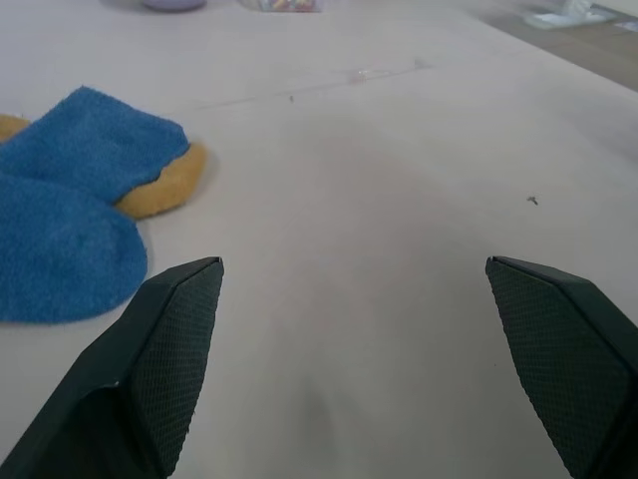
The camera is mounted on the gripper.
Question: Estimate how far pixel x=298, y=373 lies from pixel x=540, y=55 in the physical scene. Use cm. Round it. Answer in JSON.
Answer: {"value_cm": 50}

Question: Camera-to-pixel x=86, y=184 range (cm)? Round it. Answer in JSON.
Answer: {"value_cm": 22}

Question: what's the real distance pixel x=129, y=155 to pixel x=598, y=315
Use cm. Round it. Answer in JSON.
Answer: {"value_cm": 24}

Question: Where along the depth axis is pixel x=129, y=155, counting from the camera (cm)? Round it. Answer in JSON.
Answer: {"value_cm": 24}

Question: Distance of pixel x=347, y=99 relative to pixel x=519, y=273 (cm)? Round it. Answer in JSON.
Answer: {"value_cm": 30}

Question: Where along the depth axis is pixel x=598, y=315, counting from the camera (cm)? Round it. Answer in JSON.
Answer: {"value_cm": 7}

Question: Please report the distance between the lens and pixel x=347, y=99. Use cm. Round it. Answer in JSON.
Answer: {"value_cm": 36}

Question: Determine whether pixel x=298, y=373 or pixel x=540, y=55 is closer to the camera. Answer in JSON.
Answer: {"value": "pixel x=298, y=373"}

